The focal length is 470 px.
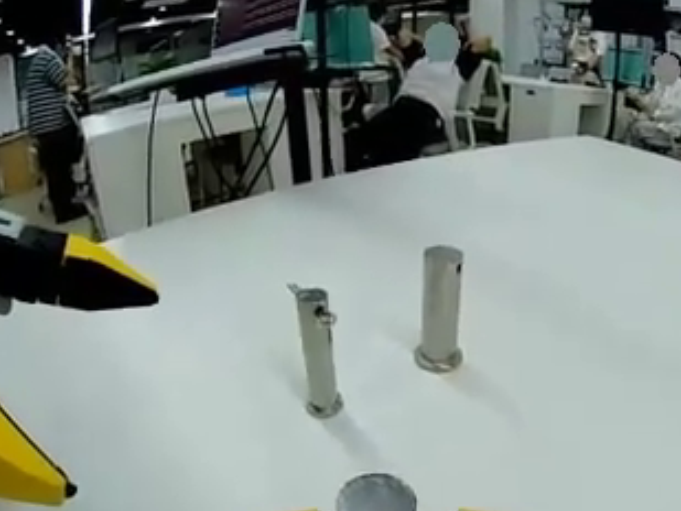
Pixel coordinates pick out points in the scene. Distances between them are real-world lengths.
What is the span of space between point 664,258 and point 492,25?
20.879 ft

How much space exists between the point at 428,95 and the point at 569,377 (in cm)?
251.7

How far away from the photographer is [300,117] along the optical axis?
0.795 metres

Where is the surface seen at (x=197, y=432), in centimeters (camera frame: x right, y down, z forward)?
(-7.1, 8.5, 20.8)

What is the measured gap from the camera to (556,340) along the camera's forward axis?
258 millimetres

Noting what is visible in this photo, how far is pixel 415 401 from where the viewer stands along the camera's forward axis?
220 mm

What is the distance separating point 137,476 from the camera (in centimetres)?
18.2

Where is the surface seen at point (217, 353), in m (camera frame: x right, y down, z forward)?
(-0.075, 0.058, 0.270)

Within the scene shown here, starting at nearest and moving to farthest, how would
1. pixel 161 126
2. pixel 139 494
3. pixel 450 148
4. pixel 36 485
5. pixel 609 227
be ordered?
1. pixel 36 485
2. pixel 139 494
3. pixel 609 227
4. pixel 161 126
5. pixel 450 148

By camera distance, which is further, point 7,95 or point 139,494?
point 7,95

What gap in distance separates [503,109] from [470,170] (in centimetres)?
316.2

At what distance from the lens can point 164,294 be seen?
1.137ft

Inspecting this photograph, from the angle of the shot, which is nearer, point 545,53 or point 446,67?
point 446,67

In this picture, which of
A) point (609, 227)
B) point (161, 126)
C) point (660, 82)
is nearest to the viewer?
point (609, 227)

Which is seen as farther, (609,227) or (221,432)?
(609,227)

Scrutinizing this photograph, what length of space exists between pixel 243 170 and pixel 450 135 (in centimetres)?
114.0

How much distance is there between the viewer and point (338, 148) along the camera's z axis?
228.6cm

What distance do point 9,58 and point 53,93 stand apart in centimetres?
327.1

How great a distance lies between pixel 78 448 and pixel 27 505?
0.143 feet

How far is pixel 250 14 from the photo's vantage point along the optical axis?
65.8 centimetres

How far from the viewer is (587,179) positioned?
1.974ft

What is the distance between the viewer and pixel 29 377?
252 mm

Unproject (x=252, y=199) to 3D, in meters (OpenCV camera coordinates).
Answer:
(-0.105, -0.068, 0.552)
